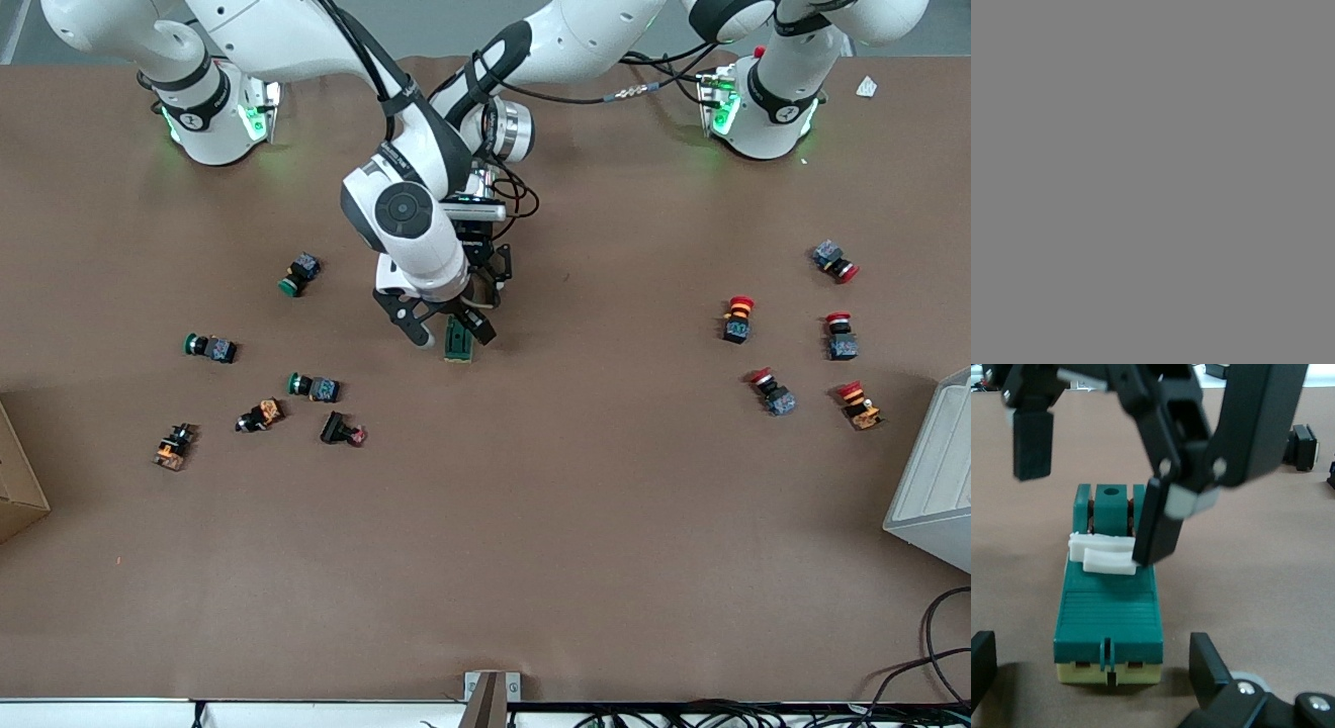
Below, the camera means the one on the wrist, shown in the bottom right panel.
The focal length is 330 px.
The TCP must translate sideways to align with the load switch at (1110, 610), by 1 centimetre to the right.
Pointing the fingers straight at the white lever at (1103, 553) calls for a shift of 1 centimetre to the right and 5 centimetres up.
